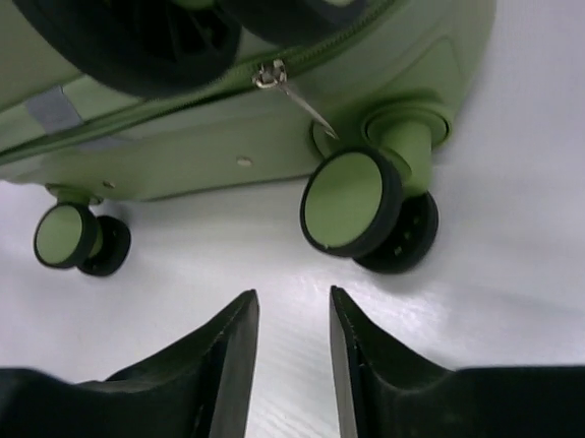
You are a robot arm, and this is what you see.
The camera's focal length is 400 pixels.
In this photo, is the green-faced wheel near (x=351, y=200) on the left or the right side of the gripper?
Right.

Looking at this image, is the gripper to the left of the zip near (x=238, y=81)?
No.

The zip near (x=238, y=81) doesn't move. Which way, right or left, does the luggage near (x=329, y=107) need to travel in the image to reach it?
Left.

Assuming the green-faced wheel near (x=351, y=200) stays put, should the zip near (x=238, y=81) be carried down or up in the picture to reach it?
Down.

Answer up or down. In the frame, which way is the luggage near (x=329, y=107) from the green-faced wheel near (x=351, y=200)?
Up.

